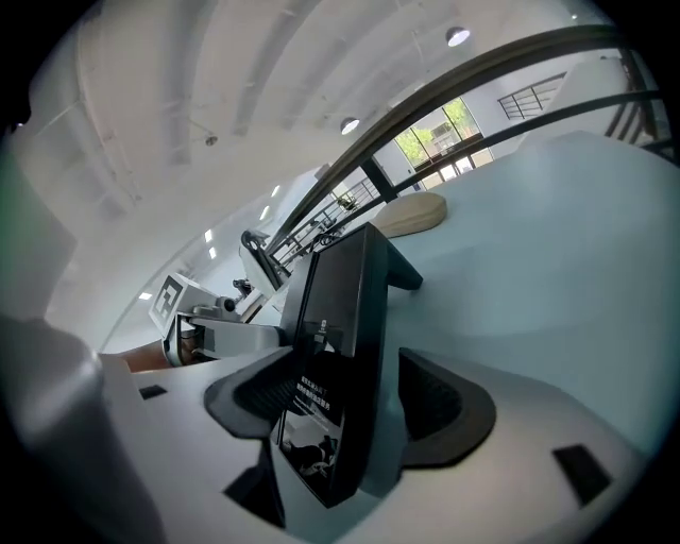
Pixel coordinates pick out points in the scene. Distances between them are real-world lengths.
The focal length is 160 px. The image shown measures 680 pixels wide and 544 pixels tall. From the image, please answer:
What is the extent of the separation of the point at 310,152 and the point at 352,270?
5283mm

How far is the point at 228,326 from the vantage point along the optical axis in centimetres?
11.2

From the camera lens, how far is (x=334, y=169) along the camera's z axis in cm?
62.0

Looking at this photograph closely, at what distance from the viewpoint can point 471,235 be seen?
0.573ft

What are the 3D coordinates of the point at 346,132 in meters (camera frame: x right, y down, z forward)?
(0.141, -3.417, 3.215)

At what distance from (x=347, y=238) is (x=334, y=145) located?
19.897 ft

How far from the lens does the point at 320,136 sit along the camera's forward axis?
4.170 meters

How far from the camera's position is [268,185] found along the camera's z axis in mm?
3331

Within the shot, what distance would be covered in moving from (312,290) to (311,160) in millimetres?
5127

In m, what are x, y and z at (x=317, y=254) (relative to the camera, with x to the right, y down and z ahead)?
(-0.022, -0.015, 0.143)

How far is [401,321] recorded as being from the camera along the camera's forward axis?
16.1 centimetres

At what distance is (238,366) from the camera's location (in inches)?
2.72

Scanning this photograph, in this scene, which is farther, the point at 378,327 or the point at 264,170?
the point at 264,170

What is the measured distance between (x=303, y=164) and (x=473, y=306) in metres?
4.951

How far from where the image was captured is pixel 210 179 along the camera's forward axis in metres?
2.498

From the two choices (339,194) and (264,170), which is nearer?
(264,170)

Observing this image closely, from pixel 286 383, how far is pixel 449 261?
20.5 cm

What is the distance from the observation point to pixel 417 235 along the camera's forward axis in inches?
10.58

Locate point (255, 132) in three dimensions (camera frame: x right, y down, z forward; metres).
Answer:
(-2.093, -3.411, 2.919)

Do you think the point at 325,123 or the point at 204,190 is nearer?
the point at 204,190

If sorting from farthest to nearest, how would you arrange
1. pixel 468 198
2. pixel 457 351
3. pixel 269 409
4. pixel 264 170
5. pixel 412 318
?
pixel 264 170 > pixel 468 198 > pixel 412 318 > pixel 457 351 > pixel 269 409

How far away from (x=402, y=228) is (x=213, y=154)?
429.2 cm

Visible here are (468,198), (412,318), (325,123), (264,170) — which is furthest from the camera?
(325,123)
